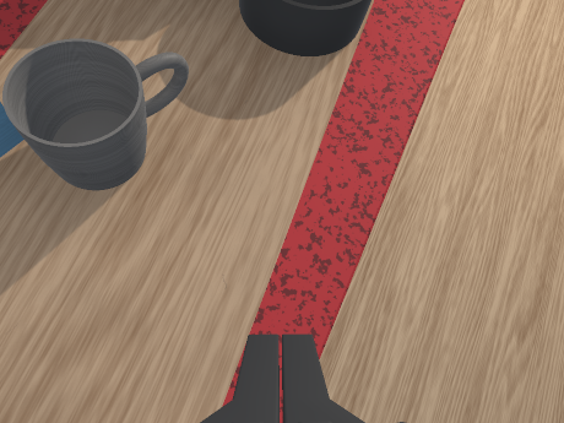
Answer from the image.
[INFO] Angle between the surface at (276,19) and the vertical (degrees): 1
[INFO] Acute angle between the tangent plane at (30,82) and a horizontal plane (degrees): 87
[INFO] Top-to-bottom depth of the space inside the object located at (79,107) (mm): 61
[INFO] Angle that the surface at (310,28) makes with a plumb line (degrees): 1
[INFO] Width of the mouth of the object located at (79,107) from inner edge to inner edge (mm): 71
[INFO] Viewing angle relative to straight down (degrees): 25
